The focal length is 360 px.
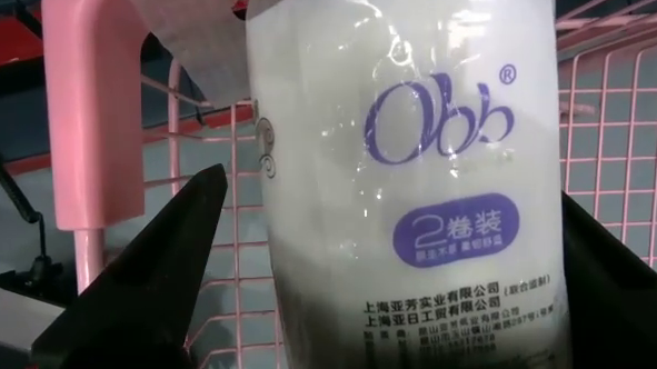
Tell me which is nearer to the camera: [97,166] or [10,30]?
[97,166]

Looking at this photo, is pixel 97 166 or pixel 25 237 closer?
pixel 97 166

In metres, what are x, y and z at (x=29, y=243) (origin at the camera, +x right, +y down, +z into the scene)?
(-0.677, 0.135, 0.832)

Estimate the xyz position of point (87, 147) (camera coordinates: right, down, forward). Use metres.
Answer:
(-0.069, -0.011, 0.106)

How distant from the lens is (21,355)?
0.626m

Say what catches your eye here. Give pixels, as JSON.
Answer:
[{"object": "white plastic-wrapped roll pack", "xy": [427, 135]}]

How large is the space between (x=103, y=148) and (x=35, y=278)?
71.3cm

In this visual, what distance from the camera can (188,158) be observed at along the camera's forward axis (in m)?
0.784

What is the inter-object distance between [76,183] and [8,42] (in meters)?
0.327

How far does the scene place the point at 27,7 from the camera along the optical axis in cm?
30.5

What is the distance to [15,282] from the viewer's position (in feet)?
2.061

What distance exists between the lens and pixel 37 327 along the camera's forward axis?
0.613m

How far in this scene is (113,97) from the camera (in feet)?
0.387

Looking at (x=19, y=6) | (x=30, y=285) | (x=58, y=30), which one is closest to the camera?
(x=58, y=30)

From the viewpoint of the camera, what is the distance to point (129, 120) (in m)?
0.128

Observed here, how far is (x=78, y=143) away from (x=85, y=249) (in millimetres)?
31

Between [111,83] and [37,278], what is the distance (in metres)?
0.711

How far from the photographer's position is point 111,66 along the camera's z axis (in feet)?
0.388
